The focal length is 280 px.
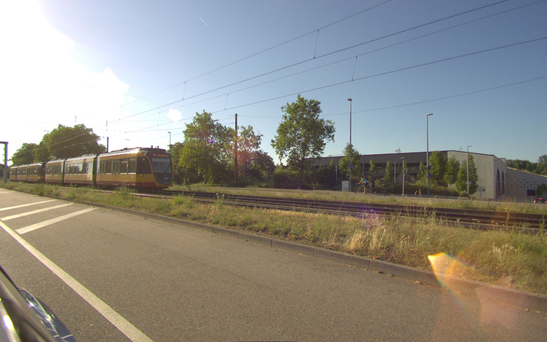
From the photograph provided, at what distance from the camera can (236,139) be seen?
46294mm

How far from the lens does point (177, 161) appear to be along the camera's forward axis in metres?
23.8

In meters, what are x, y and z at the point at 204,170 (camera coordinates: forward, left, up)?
(55.47, 12.70, 0.01)

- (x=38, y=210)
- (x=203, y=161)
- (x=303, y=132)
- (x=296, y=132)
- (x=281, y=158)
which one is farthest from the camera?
(x=203, y=161)

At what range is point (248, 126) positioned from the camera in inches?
1646

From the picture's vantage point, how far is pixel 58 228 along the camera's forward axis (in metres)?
7.99

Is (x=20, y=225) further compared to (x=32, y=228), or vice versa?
(x=20, y=225)

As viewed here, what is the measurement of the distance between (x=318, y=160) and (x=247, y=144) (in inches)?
481

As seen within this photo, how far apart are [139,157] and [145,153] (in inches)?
32.0

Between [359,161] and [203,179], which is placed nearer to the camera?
[359,161]

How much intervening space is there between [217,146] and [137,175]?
2916 centimetres

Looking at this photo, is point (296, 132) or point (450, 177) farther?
point (450, 177)

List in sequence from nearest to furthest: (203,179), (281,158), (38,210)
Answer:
(38,210)
(281,158)
(203,179)

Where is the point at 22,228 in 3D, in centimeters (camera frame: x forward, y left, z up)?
(815, 708, -162)

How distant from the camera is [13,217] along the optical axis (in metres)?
10.3

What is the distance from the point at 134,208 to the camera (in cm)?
1127

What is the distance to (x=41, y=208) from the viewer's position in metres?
13.2

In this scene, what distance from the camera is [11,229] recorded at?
7974 mm

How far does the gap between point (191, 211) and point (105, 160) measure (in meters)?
23.5

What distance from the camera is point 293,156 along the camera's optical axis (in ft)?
116

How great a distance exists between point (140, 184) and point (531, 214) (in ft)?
77.2

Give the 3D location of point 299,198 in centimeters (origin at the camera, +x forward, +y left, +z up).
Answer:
(1642, -175, -162)

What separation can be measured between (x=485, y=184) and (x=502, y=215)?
80625 mm
